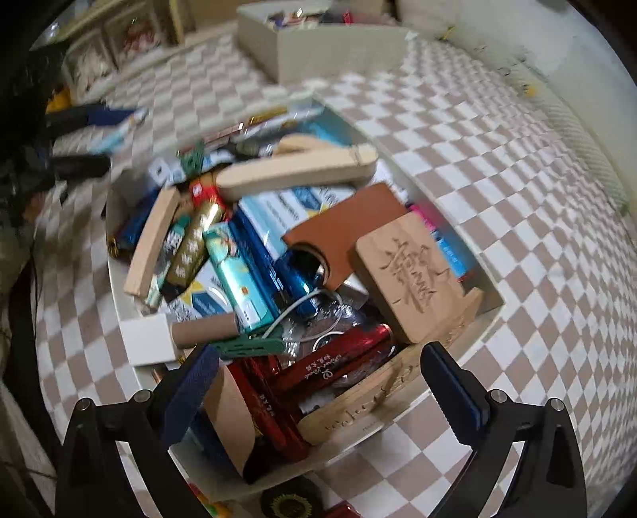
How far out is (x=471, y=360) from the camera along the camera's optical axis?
0.184 meters

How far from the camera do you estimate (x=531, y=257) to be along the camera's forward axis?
8.84 inches

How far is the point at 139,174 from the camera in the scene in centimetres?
18.6

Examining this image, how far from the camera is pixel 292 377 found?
5.37 inches

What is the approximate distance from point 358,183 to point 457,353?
15.5 centimetres

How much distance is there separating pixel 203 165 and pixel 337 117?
0.152 meters

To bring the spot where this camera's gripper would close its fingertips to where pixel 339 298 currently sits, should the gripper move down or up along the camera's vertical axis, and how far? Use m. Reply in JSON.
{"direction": "up", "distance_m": 0.021}

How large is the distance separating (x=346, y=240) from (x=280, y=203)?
6.0 centimetres

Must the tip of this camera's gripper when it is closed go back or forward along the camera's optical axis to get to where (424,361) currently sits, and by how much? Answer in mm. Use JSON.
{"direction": "back", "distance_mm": 24}

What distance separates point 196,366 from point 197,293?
7.9 cm

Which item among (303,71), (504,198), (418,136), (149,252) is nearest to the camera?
(149,252)

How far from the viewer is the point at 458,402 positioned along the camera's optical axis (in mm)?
71

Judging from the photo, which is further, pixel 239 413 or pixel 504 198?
pixel 504 198

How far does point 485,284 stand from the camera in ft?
0.556

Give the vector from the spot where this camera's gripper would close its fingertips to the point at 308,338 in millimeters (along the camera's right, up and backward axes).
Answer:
(-9, -4, -21)

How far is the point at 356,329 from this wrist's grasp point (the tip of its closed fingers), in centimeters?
2.6

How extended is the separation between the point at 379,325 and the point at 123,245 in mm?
208

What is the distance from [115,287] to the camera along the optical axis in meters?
0.145

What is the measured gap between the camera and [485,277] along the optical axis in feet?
0.553

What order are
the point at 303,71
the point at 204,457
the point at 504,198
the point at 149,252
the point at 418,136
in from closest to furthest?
the point at 204,457
the point at 149,252
the point at 504,198
the point at 418,136
the point at 303,71

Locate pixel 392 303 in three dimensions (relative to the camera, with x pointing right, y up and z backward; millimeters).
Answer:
(42, -17, -140)

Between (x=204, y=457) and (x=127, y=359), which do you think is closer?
(x=204, y=457)

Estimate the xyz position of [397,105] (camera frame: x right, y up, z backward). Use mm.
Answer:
(125, 276, -320)

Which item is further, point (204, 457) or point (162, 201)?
point (162, 201)

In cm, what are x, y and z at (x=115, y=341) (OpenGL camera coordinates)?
(-19.8, -6.5, -16.9)

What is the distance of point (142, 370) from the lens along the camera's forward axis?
13.0 centimetres

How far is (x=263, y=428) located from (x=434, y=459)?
0.147 m
